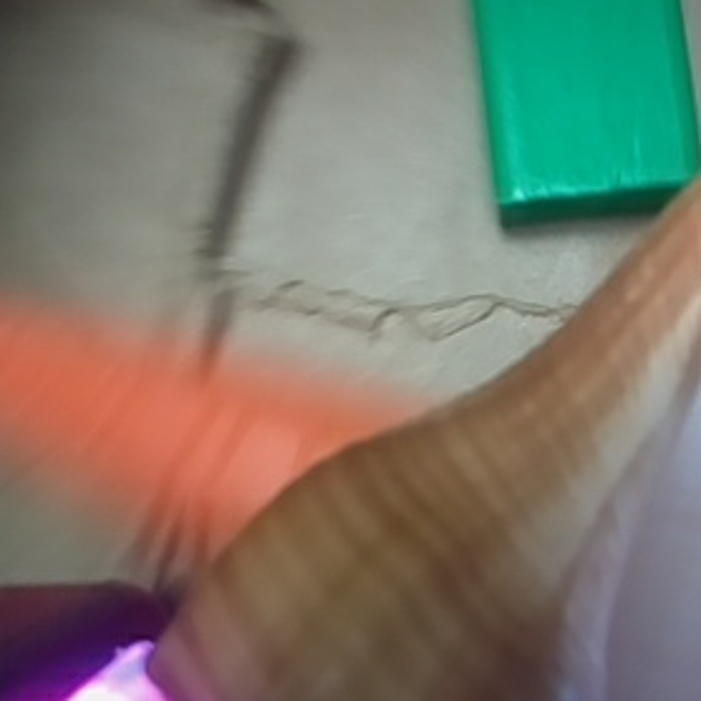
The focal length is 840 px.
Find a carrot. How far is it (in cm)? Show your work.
Location: (92, 392)
Edges: (93, 497), (137, 329)
Apparent span = sqrt((137 - 93)^2 + (497 - 329)^2) = 174 px
Real span: about 2.7 cm
Depth = focal length * real span / apparent span = 840 * 2.7 / 174 = 13.0 cm
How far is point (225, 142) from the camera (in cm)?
12.9
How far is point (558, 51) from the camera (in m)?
0.117
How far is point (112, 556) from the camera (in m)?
0.127
